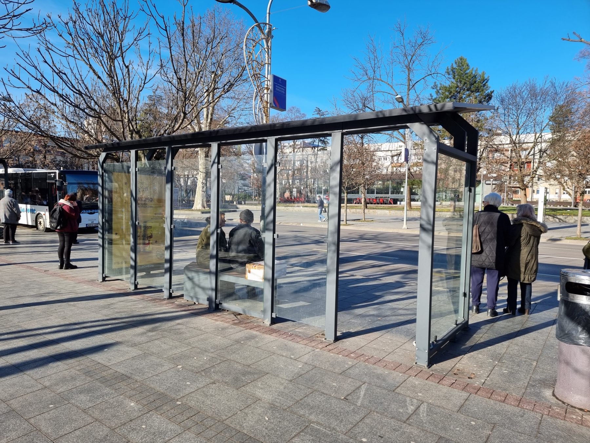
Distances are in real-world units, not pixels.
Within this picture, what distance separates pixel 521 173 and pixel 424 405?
30.5 metres

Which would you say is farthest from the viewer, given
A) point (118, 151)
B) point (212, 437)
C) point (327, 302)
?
point (118, 151)

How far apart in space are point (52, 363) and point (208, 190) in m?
3.10

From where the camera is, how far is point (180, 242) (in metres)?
7.05

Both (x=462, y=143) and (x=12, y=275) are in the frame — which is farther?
(x=12, y=275)

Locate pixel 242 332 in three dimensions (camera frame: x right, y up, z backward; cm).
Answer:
(-68, -143, -538)

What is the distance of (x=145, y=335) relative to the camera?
17.2ft

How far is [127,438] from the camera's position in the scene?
3025mm

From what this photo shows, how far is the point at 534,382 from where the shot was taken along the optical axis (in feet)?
13.3

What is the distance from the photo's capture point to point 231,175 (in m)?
6.20

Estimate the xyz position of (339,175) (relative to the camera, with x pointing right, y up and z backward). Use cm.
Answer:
(52, 54, -488)

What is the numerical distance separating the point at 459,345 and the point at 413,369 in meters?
1.12

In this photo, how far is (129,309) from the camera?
20.9ft

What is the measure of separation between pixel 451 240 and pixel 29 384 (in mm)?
4750

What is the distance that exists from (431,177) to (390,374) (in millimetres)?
2025

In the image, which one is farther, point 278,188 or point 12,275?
point 12,275

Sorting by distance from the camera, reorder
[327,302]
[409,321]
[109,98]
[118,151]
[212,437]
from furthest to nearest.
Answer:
[109,98], [118,151], [409,321], [327,302], [212,437]

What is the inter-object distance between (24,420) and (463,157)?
5.06m

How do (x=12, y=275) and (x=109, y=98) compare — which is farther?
(x=109, y=98)

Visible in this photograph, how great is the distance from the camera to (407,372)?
4.22 metres

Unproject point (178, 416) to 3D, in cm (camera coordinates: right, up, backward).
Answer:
(-93, -155, -331)

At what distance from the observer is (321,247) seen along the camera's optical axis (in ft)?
16.5

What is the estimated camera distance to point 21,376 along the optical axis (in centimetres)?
402
